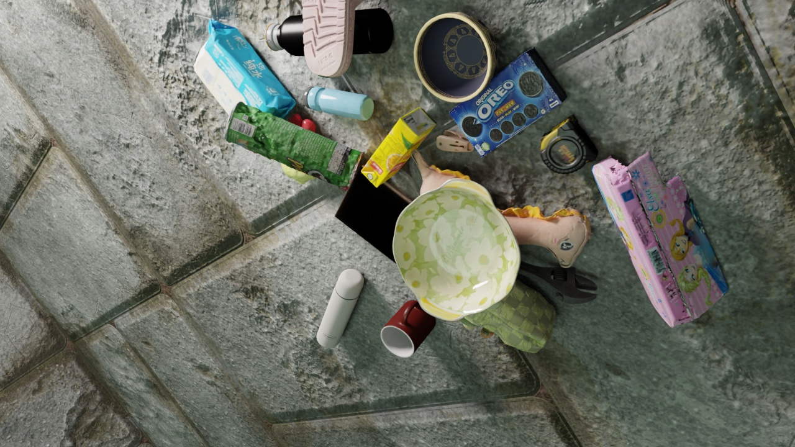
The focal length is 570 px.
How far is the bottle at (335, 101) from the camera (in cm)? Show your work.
Opposite edges: (305, 96), (374, 110)
Real size across the line of sight: about 11.4 cm
Size in the image = sqrt((374 - 305)^2 + (110 - 96)^2) = 70 px
Distance from the camera = focal length * real size / size in the image = 570 * 11.4 / 70 = 92.8 cm
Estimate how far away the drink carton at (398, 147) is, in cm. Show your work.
Opposite edges: (425, 112), (369, 181)
Real size across the line of sight: about 14.0 cm
Size in the image = sqrt((425 - 369)^2 + (181 - 112)^2) = 89 px
Distance from the camera = focal length * real size / size in the image = 570 * 14.0 / 89 = 89.7 cm
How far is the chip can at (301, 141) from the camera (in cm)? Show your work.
Opposite edges: (229, 119), (355, 171)
Real size across the line of sight: about 22.7 cm
Size in the image = sqrt((355 - 229)^2 + (171 - 119)^2) = 136 px
Distance from the camera = focal length * real size / size in the image = 570 * 22.7 / 136 = 95.1 cm
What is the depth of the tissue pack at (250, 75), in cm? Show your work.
Opposite edges: (208, 21), (285, 118)
Real size across the line of sight: about 21.9 cm
Size in the image = sqrt((285 - 208)^2 + (118 - 21)^2) = 124 px
Distance from the camera = focal length * real size / size in the image = 570 * 21.9 / 124 = 100.7 cm
